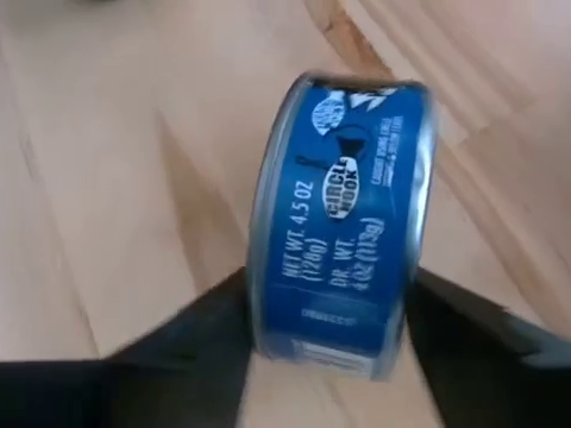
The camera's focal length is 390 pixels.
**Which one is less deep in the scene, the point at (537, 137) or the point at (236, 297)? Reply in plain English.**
The closer one is the point at (236, 297).

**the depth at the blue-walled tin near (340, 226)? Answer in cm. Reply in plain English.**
Depth: 8.0 centimeters.

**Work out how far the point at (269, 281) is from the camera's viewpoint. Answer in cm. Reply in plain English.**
The depth is 8.5 centimeters.

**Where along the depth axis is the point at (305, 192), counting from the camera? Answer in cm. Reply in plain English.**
Roughly 8.2 centimeters from the viewpoint.

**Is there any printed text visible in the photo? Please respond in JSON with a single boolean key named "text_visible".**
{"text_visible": true}

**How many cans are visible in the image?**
There is one can visible in the image.

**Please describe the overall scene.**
A blue and silver can with white printed lettering is positioned above a light wooden surface with visible grain. Blurred dark shapes, apparently the jaws of a gripper, appear on either side of the can near the bottom of the image.

